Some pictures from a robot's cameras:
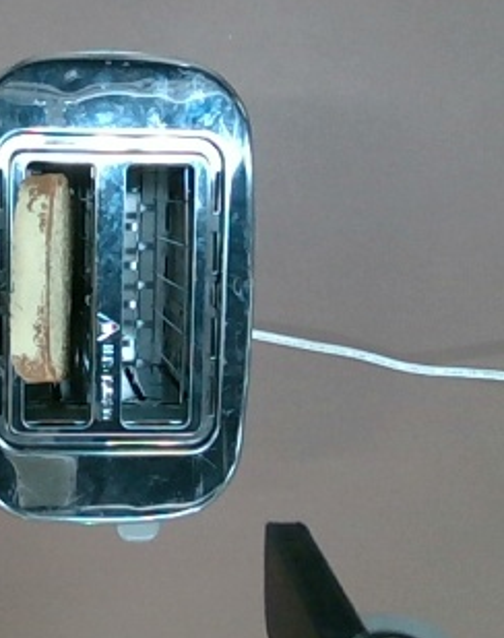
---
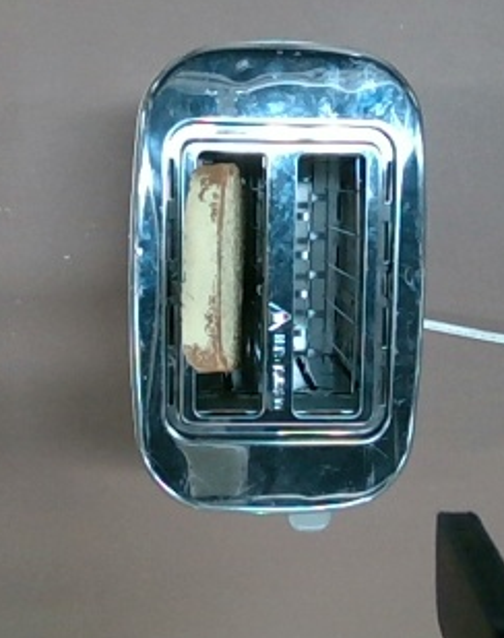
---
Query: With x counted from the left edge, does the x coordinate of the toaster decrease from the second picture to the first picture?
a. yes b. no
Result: a
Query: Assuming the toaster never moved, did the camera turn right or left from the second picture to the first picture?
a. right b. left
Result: a
